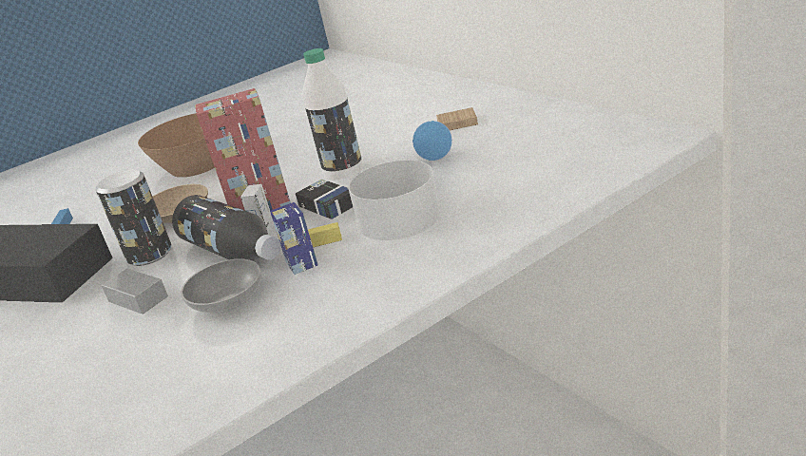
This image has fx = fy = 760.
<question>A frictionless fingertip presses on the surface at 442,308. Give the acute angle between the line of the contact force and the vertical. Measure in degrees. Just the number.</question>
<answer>90</answer>
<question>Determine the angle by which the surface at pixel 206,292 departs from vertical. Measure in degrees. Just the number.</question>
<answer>59</answer>
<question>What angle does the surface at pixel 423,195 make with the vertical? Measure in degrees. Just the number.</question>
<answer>1</answer>
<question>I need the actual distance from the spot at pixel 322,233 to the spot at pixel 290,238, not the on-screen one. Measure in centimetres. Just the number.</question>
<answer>7</answer>
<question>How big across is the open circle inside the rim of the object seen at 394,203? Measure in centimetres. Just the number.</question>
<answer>11</answer>
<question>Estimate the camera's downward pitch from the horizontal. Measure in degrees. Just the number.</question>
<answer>28</answer>
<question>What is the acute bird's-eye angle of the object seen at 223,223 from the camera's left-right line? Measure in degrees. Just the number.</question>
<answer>44</answer>
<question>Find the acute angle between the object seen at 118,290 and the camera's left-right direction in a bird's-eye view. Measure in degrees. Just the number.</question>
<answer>36</answer>
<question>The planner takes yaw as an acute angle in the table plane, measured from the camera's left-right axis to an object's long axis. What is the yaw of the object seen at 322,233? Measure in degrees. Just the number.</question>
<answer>9</answer>
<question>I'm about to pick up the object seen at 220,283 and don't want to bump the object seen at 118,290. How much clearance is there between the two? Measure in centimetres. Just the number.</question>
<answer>4</answer>
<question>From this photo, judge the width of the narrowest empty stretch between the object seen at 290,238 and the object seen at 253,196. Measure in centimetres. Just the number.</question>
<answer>9</answer>
